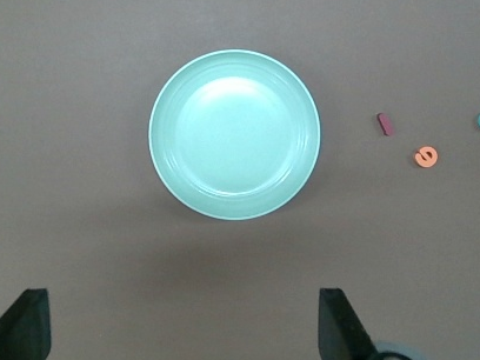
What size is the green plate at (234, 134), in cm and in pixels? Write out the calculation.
Real size: about 19.7 cm
Edges: (148, 135), (320, 135)
Apparent size = 320 - 148 = 172 px
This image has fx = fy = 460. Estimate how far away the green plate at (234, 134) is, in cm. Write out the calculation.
Distance = focal length * real size / apparent size = 460 * 19.7 / 172 = 52.7 cm
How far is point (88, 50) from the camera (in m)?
0.543
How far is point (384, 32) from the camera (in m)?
0.544
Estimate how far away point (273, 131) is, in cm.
54.5
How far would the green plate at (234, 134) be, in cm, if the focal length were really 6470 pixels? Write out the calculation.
Distance = focal length * real size / apparent size = 6470 * 19.7 / 172 = 741.0 cm
